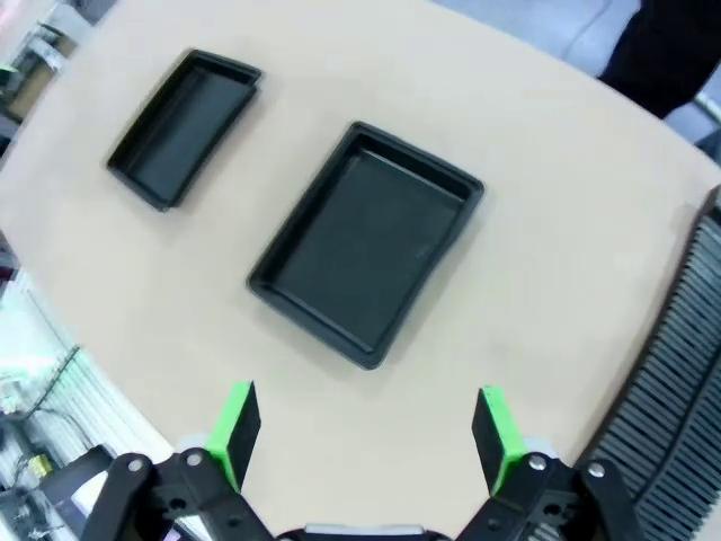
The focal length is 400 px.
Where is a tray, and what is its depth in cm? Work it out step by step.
Location: (346, 267)
Edges: (308, 330), (418, 150)
Span in the image = √((418 - 308)² + (330 - 150)²) = 211 px
Actual span ≈ 18.8 cm
Distance from the camera = focal length · actual span / span in the image = 400 · 18.8 / 211 = 35.6 cm
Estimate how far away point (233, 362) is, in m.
0.373
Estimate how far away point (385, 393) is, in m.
0.346
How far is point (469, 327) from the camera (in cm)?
34.5
